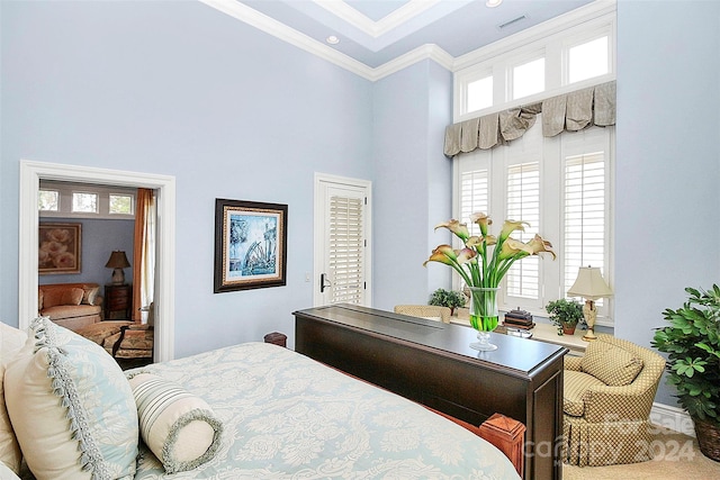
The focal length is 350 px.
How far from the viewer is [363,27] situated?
13.2 ft

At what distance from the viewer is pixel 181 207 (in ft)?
10.1

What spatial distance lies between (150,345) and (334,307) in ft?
8.64

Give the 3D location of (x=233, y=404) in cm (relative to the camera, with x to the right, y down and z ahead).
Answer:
(-54, 70, 148)

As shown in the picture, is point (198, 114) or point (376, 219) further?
point (376, 219)

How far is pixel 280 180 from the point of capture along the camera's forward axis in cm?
380

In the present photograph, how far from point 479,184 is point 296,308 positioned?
2635mm

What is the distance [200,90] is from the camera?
3.19 meters

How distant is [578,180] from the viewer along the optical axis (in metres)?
3.51

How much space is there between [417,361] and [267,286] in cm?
228

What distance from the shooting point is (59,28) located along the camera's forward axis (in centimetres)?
253

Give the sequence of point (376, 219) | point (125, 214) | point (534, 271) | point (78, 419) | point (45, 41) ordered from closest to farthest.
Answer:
1. point (78, 419)
2. point (45, 41)
3. point (534, 271)
4. point (376, 219)
5. point (125, 214)

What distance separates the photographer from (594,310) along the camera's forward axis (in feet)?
10.6

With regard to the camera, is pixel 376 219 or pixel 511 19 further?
pixel 376 219

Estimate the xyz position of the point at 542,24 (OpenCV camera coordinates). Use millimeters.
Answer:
(1928, -2278, 3686)

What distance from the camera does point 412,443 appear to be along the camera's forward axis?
1.16 metres

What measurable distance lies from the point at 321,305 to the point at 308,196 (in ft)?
4.24

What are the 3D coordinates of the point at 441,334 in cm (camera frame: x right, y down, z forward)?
(46, 53, 195)

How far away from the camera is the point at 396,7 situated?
3.74 meters

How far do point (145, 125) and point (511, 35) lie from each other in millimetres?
3849

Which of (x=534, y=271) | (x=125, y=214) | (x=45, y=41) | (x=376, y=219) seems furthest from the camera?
(x=125, y=214)

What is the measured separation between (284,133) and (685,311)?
3.76 meters

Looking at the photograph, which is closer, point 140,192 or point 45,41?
point 45,41
